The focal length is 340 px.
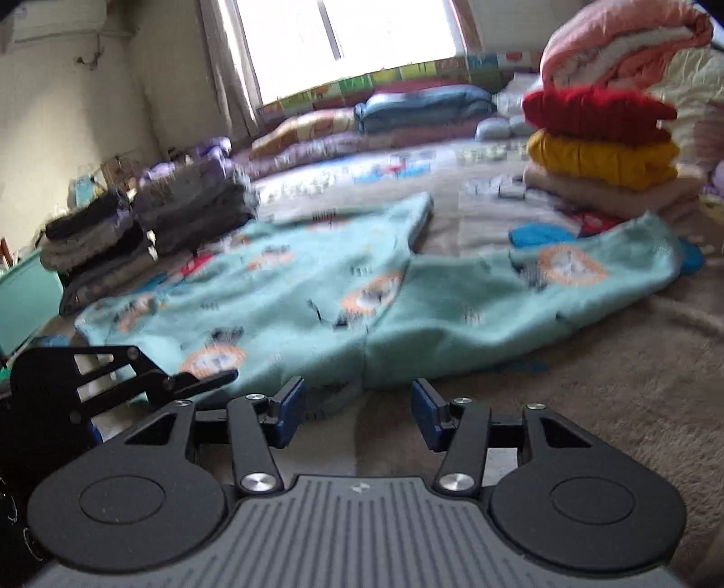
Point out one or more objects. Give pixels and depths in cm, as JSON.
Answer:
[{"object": "garment", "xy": [316, 294], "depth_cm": 29.6}, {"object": "bed", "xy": [610, 385], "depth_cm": 14.1}, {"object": "blanket", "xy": [610, 407], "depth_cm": 13.1}]

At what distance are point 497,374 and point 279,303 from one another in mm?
196

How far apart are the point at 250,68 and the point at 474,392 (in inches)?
83.98

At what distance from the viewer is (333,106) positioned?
5.192 ft

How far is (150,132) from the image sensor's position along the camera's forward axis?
1.871 metres

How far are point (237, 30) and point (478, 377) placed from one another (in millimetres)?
2232

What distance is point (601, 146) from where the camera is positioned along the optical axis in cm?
27.9

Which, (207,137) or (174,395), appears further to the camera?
(207,137)

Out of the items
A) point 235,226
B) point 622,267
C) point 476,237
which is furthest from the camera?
point 235,226

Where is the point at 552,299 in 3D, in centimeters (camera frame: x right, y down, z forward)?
(12.9, -0.4, 19.8)

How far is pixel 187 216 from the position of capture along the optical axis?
642mm

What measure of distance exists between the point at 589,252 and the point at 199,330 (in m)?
0.360

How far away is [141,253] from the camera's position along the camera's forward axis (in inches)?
24.51

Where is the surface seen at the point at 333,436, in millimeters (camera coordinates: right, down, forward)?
(-14, 72, 176)

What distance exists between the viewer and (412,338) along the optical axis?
0.621 ft

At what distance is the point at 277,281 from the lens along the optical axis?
0.354 metres

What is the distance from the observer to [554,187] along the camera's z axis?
0.379 m

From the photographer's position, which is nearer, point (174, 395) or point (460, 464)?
point (460, 464)
